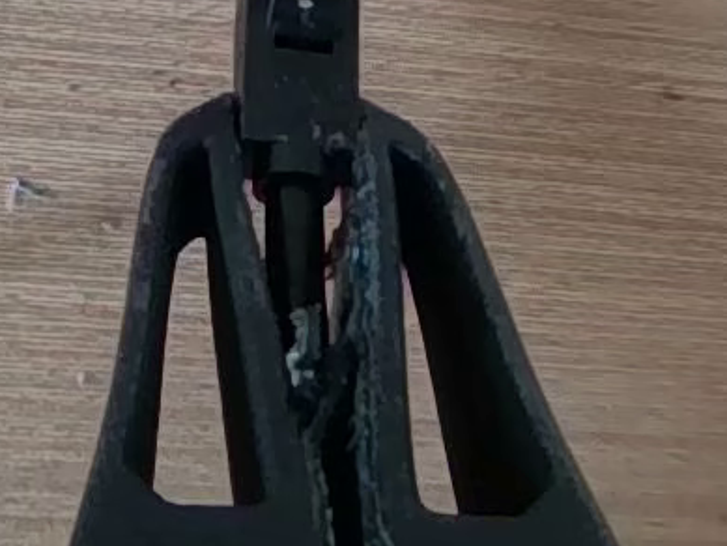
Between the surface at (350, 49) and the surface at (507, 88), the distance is 0.051 meters.
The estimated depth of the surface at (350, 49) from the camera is 0.116 meters.
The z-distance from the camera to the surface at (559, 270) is 0.160 meters.
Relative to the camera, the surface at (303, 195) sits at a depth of 0.112 meters.
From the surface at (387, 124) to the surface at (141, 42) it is 0.049 meters.
